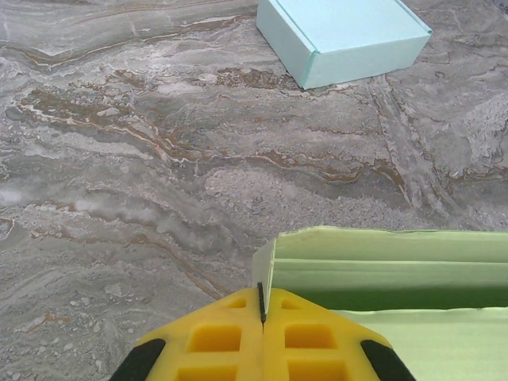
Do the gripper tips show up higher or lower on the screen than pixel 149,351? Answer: Higher.
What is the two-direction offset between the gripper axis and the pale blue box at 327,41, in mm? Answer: Right by 59 millimetres and up by 73 millimetres.
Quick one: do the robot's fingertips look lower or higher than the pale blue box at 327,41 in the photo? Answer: Lower.
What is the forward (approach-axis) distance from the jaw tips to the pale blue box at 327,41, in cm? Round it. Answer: ~24 centimetres.
